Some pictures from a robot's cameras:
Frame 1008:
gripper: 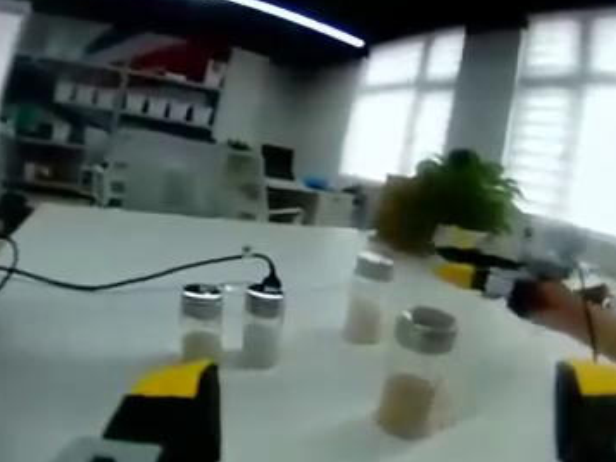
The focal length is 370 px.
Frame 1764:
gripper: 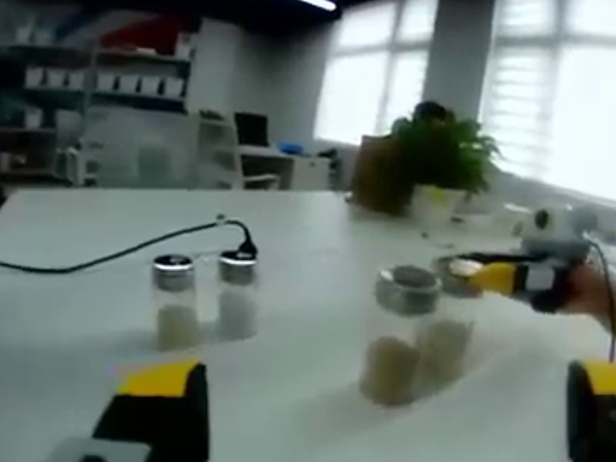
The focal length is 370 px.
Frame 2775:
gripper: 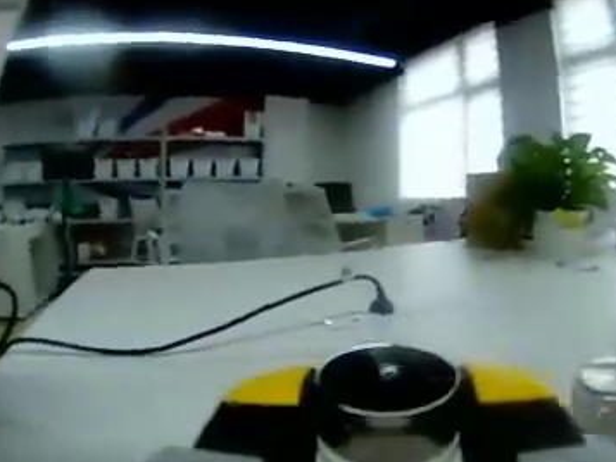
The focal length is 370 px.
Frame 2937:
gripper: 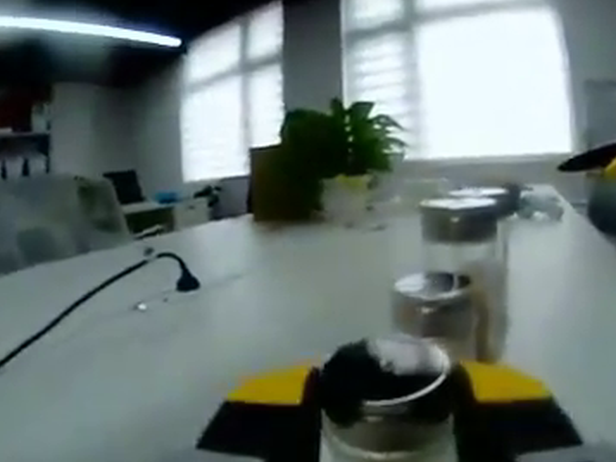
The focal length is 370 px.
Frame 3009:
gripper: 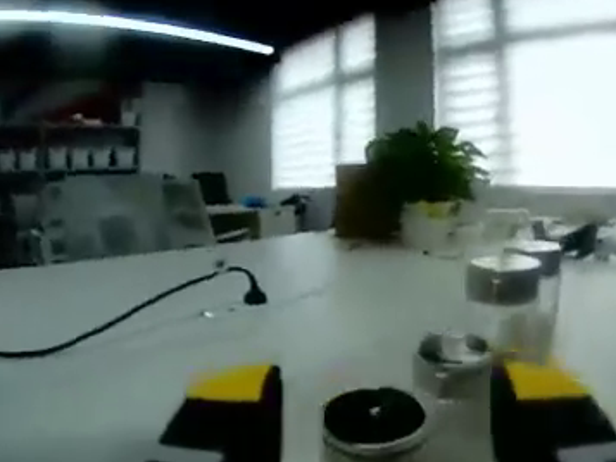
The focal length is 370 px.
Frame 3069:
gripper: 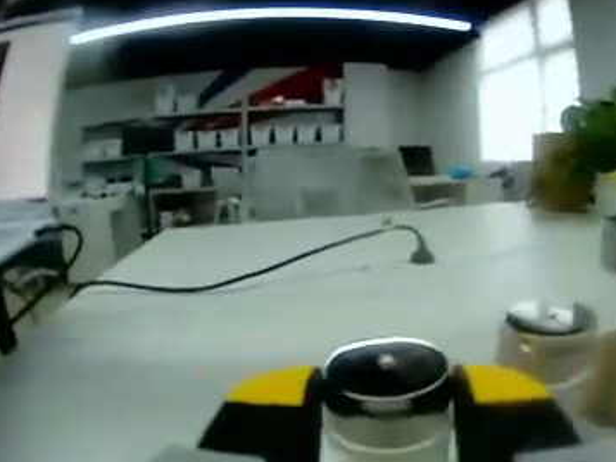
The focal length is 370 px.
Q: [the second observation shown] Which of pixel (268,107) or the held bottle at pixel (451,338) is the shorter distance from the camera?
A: The held bottle at pixel (451,338)
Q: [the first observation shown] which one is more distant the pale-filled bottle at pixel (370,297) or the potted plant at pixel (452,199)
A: The potted plant
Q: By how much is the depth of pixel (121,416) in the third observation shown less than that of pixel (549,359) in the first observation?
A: 0.22 metres
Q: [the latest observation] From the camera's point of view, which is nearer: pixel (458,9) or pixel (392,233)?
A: Pixel (392,233)
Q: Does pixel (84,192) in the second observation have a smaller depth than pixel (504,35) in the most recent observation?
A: Yes
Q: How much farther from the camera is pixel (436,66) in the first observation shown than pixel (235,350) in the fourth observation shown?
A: 2.91 metres
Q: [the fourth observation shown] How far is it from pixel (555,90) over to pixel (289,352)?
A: 2.50 metres
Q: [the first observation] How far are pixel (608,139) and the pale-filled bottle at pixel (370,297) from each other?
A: 2.39 metres
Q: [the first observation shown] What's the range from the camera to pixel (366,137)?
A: 4.11 metres
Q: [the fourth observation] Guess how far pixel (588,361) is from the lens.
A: 0.19 metres
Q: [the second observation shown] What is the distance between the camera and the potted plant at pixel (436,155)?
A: 1.00 metres
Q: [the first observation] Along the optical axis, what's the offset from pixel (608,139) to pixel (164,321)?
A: -1.29 metres
